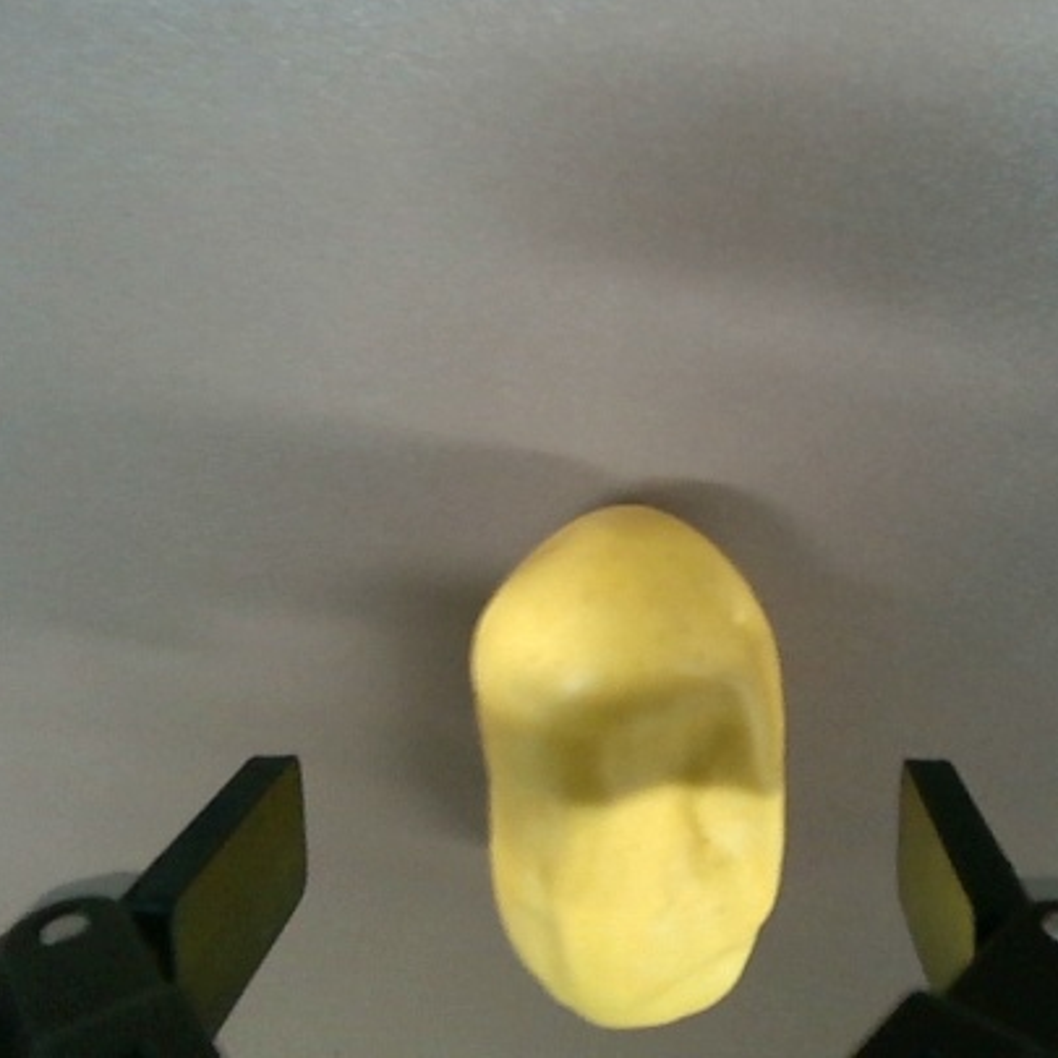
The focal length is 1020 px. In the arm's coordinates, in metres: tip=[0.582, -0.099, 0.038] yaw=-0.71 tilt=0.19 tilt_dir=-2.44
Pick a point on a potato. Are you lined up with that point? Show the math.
Potato: at (625, 785)
Spot straight below the gripper: (602, 824)
Offset right in the picture ~ 0.006 m
Offset up in the picture ~ 0.021 m
Picture right, in the arm's axes = (cos(yaw), sin(yaw)) = (cos(-0.71), sin(-0.71)) = (0.758, -0.652)
Picture up, in the arm's axes = (-sin(yaw), cos(yaw)) = (0.652, 0.758)
Move = offset right * picture right + offset up * picture up = 0.006 * (0.758, -0.652) + 0.021 * (0.652, 0.758) = (0.018, 0.012) m
New position = tip + move = (0.582, -0.099) + (0.018, 0.012) = (0.600, -0.087) m
Length of the move = sqrt(0.018**2 + 0.012**2) = 0.022 m
Lined up (within 0.02 m)? 0.022 >= 0.02, so no
